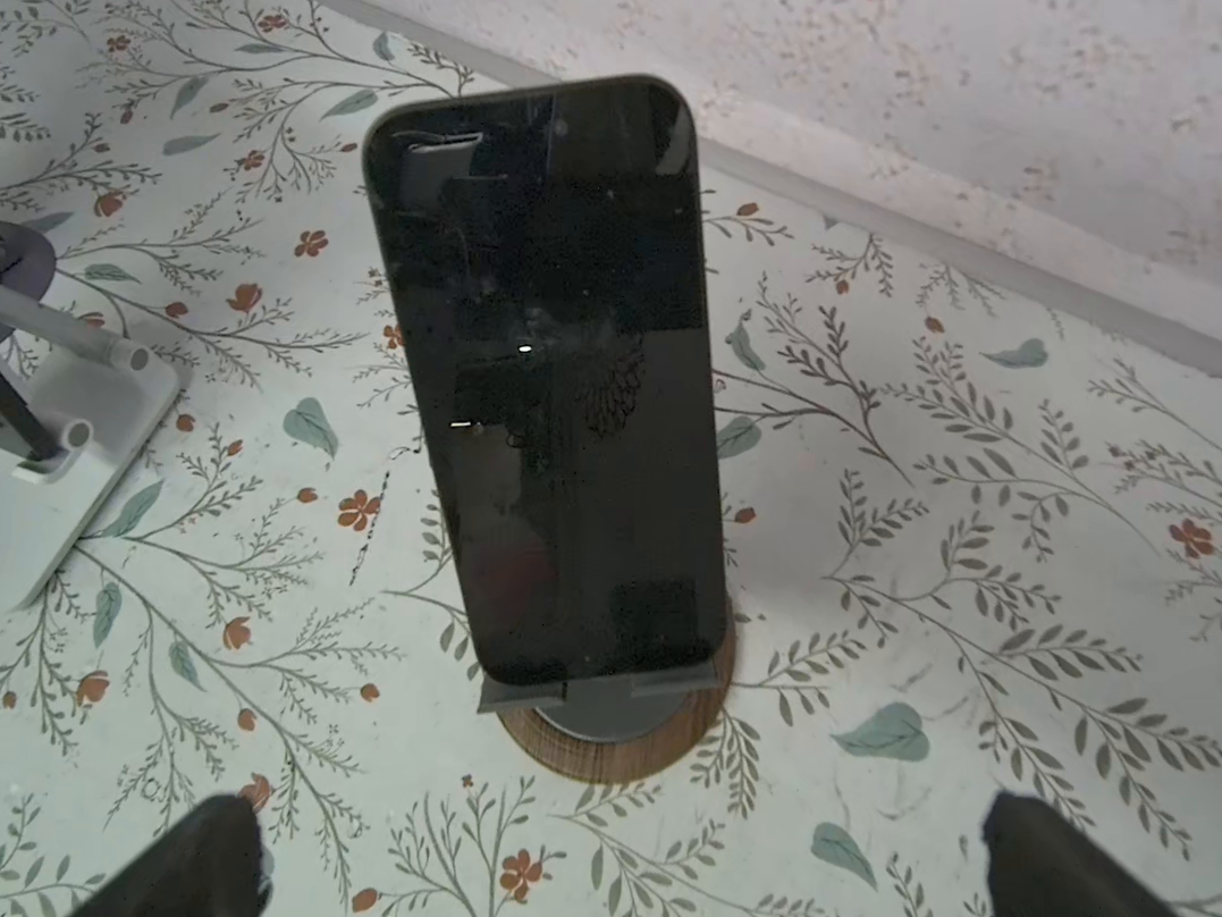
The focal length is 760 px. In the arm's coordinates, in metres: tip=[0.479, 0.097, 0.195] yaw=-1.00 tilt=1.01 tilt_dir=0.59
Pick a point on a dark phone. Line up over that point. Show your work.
Dark phone: at (532, 191)
Where the gripper would land: (639, 877)
Error right in the picture ~ -0.019 m
Error up in the picture ~ 0.117 m
Picture right, in the arm's axes = (cos(yaw), sin(yaw)) = (cos(-1.00), sin(-1.00)) = (0.540, -0.841)
Picture up, in the arm's axes = (-sin(yaw), cos(yaw)) = (0.841, 0.540)
Move = error right * picture right + error up * picture up = -0.019 * (0.540, -0.841) + 0.117 * (0.841, 0.540) = (0.088, 0.079) m
New position = tip + move = (0.479, 0.097) + (0.088, 0.079) = (0.567, 0.176) m
Length of the move = sqrt(0.088**2 + 0.079**2) = 0.118 m
Lined up already (within 0.02 m)? 0.118 >= 0.02, so no
